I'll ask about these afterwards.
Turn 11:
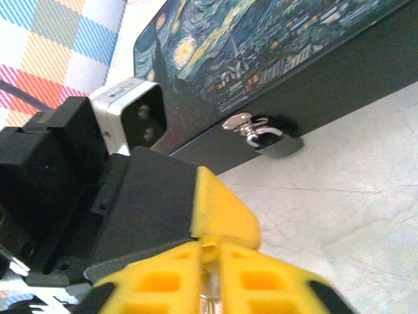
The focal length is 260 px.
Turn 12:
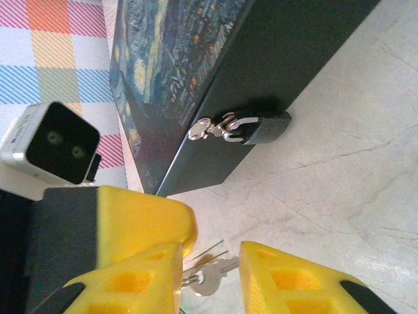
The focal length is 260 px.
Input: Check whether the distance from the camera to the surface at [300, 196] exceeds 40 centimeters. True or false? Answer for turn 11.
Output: False.
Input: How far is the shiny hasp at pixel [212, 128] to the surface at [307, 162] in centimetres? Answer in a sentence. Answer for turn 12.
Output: My estimate is 7.9 centimeters.
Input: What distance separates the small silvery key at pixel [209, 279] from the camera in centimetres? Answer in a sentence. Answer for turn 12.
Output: The small silvery key at pixel [209, 279] sits about 11.0 centimeters away.
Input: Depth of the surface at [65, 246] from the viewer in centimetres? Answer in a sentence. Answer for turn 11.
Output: I'd say 9.6 centimeters.
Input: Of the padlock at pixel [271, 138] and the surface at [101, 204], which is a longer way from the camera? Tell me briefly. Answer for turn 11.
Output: The padlock at pixel [271, 138].
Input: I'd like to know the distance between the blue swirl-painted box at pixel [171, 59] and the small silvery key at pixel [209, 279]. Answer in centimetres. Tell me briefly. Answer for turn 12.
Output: Roughly 13.7 centimeters.
